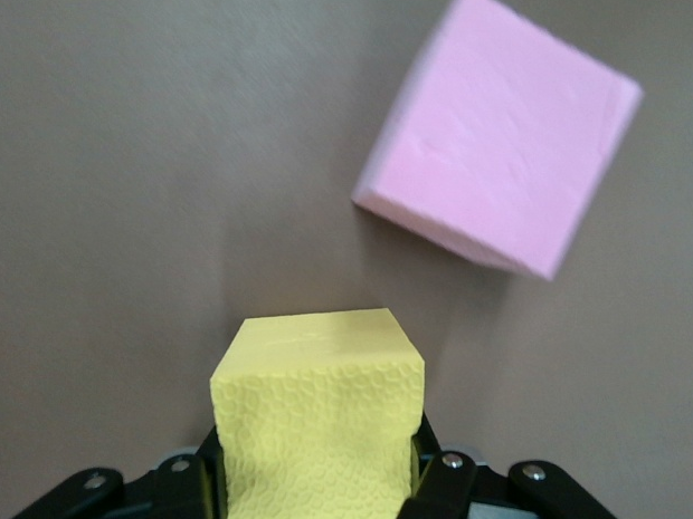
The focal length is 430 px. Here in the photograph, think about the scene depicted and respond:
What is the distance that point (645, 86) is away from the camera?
7.27 inches

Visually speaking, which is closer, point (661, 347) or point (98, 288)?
point (98, 288)

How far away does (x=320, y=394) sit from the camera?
119mm

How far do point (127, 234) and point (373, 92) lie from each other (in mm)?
115

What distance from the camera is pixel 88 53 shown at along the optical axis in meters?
0.166

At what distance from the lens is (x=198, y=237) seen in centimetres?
17.7

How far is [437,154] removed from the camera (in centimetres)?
12.4

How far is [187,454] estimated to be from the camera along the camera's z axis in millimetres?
118

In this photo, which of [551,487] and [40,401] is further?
[40,401]

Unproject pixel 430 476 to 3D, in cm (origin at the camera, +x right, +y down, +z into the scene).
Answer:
(2.1, 5.4, 10.6)

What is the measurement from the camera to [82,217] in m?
0.172

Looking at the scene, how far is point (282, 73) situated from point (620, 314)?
0.183 meters

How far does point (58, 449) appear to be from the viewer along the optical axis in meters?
0.181

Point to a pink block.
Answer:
[502, 131]

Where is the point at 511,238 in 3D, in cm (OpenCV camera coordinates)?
(4.9, -0.6, 12.8)

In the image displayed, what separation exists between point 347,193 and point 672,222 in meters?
0.149

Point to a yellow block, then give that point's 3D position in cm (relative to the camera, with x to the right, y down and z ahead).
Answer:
(319,421), at (-0.8, 4.5, 12.0)

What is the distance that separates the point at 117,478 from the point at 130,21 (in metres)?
0.160

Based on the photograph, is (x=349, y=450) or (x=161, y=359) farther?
(x=161, y=359)
